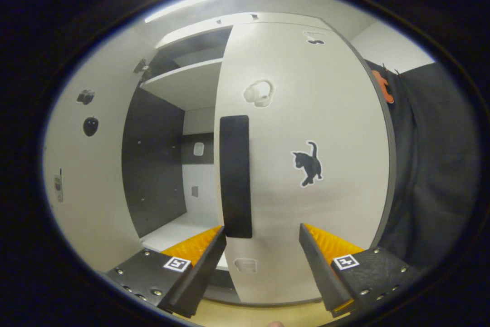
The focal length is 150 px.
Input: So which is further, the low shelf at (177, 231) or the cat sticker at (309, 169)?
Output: low shelf
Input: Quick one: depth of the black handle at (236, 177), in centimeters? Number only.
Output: 13.2
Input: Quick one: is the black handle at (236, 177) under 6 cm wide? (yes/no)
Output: yes
